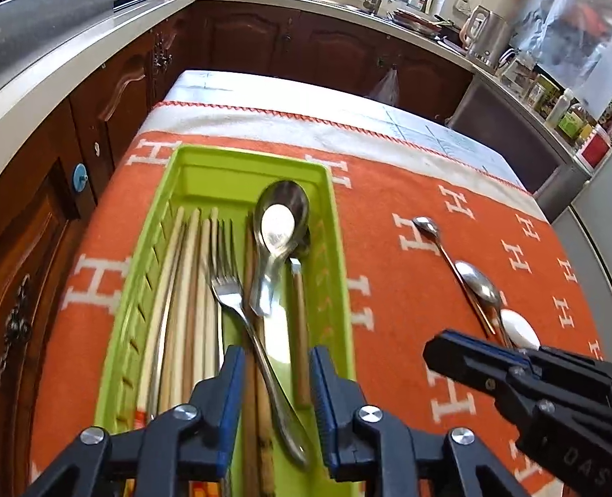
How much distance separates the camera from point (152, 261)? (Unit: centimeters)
About 16.6 cm.
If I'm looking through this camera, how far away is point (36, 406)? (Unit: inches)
It's 4.4 in away.
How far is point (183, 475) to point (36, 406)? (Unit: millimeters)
147 mm
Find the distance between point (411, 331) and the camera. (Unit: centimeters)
It's roughly 22.1 cm from the lens.
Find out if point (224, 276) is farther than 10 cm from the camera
yes
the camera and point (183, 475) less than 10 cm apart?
yes
